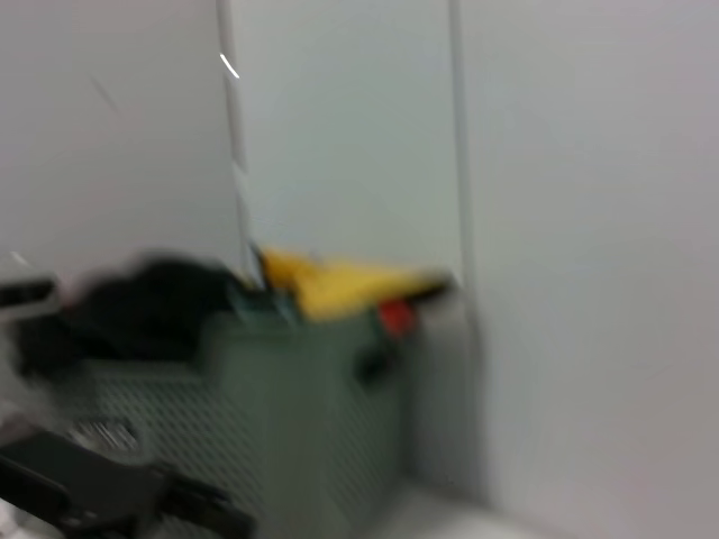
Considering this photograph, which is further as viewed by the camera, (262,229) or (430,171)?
(262,229)

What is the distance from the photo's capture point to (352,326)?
551 mm

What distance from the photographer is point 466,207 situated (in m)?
0.61

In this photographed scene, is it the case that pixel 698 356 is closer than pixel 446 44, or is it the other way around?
pixel 698 356

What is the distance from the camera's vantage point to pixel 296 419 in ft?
1.68

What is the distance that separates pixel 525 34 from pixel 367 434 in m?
0.35

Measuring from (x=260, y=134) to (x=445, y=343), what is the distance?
1.308ft

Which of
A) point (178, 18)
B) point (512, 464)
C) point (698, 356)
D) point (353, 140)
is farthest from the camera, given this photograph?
point (178, 18)

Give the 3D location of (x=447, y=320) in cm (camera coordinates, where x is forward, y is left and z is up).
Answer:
(64.5, -7.7, -4.7)

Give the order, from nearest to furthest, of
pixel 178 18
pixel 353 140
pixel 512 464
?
pixel 512 464 → pixel 353 140 → pixel 178 18

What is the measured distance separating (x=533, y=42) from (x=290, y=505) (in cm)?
40.3

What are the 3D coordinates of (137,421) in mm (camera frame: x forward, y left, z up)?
(538, 180, -118)

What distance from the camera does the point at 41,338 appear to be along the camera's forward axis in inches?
22.44

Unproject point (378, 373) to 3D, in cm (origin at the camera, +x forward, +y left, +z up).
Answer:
(58.5, -0.9, -8.8)

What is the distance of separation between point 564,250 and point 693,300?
0.10 metres

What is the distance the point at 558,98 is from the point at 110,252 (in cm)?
56.0

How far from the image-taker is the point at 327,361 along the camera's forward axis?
52.6 centimetres

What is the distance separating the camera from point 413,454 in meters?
0.70

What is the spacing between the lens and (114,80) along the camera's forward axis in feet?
2.74

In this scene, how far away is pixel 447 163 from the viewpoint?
62.8cm

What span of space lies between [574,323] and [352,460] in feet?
0.69

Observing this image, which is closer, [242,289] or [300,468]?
[300,468]

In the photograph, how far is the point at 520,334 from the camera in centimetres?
58.3
